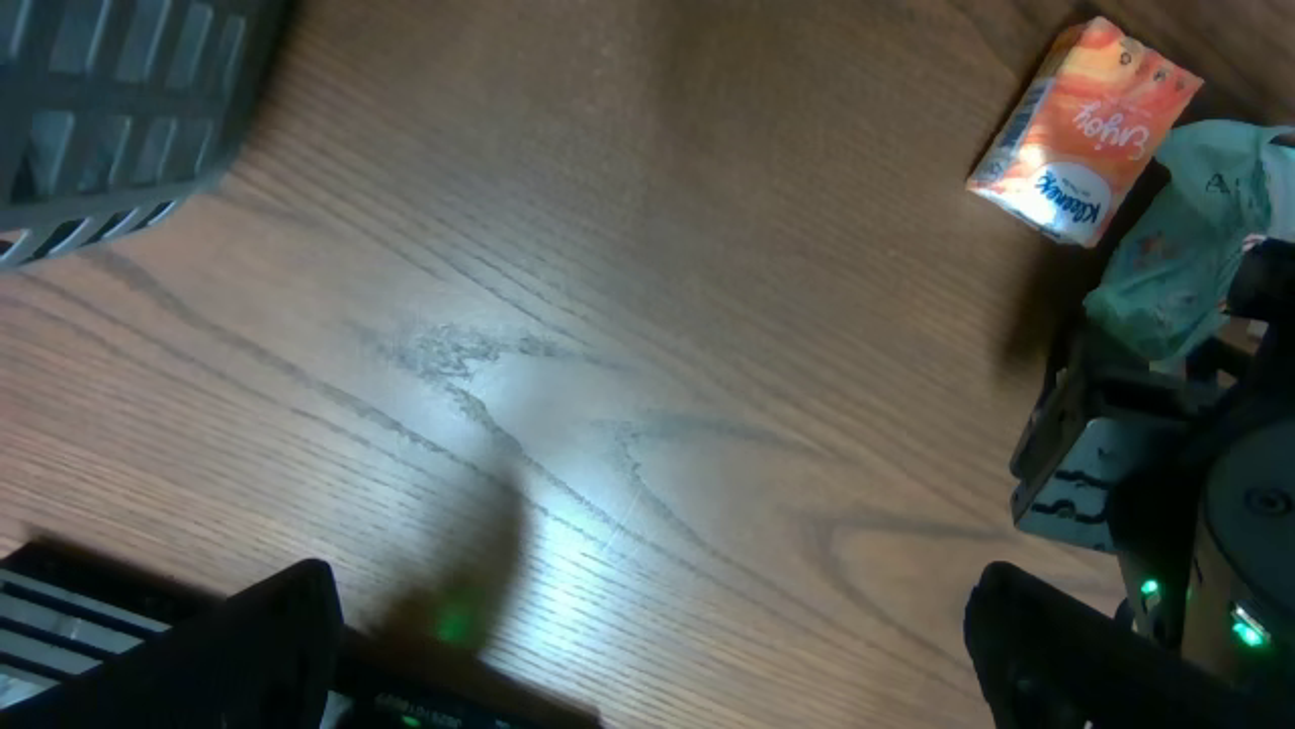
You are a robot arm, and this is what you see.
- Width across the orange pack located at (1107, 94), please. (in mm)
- Somewhere near 54 mm.
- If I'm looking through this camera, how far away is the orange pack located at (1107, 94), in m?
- I'd estimate 0.252 m.
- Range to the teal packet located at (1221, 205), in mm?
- Close to 259 mm.
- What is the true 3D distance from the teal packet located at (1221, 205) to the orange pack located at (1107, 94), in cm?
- Approximately 6.5 cm.
